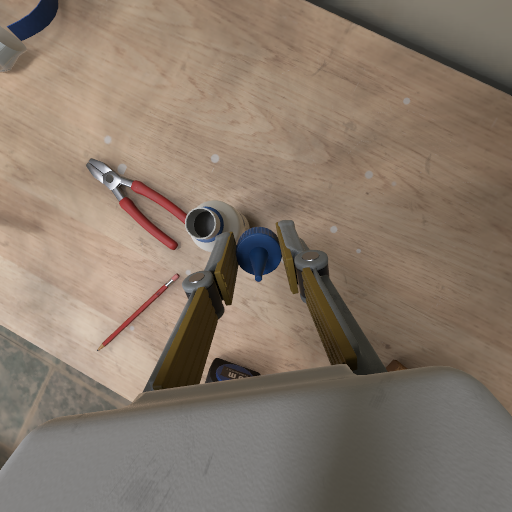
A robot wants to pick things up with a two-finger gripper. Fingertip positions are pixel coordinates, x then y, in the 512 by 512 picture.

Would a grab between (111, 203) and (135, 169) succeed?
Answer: Yes

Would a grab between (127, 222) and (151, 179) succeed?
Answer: Yes

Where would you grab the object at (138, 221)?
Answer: [[125, 219], [153, 179]]

